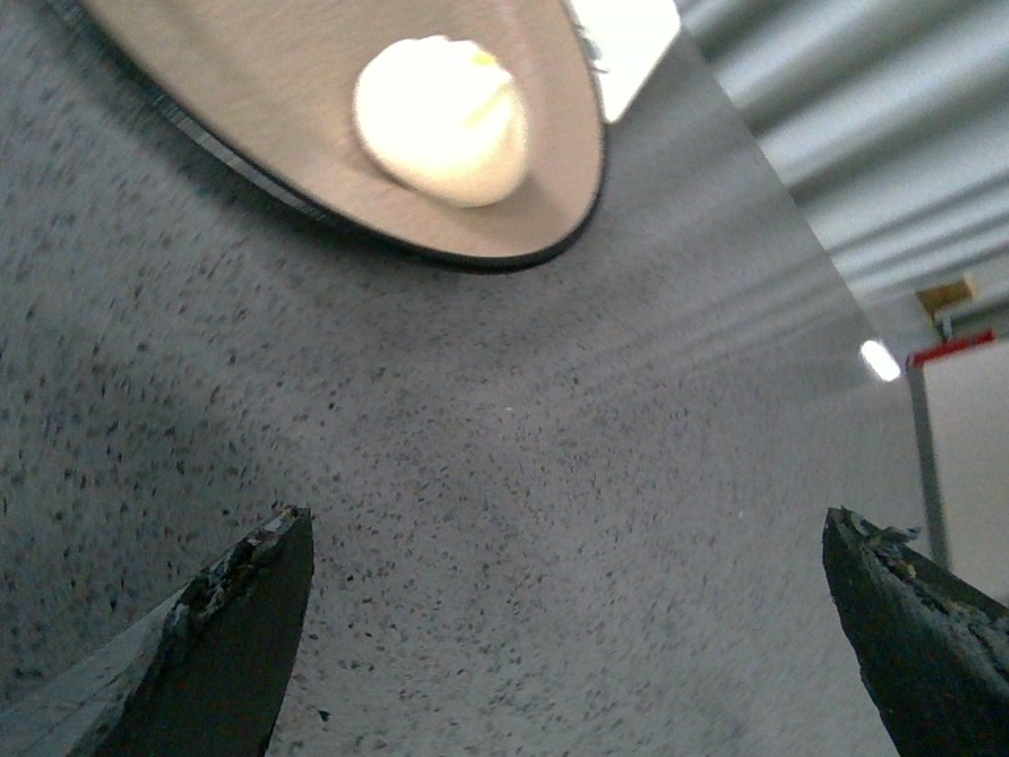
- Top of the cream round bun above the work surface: 6.8 centimetres
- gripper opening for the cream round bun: 5.3 centimetres
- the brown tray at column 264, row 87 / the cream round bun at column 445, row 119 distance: 6.2 centimetres
